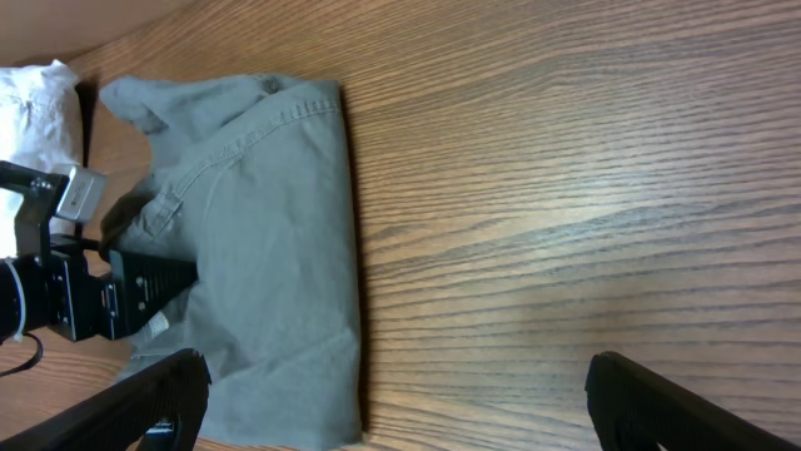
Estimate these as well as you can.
is the cloth at (240, 207) more right than the gripper fingers -> No.
What distance along the pointing axis separates the jaws from the cloth at (240, 207)? -> For the fingertips to be even with the cloth at (240, 207), the arm must advance 0.233 metres.
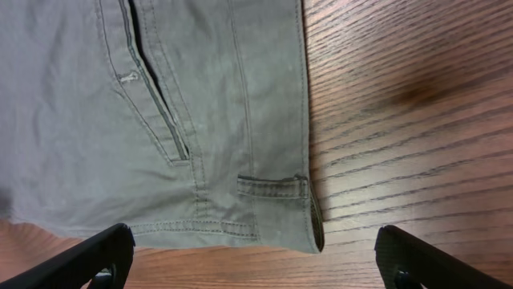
is the grey shorts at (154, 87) more right than the gripper fingers -> No.
What distance along the pointing axis separates the jaws from the grey shorts? -> For the fingertips to be even with the grey shorts, the arm must advance 0.118 metres.
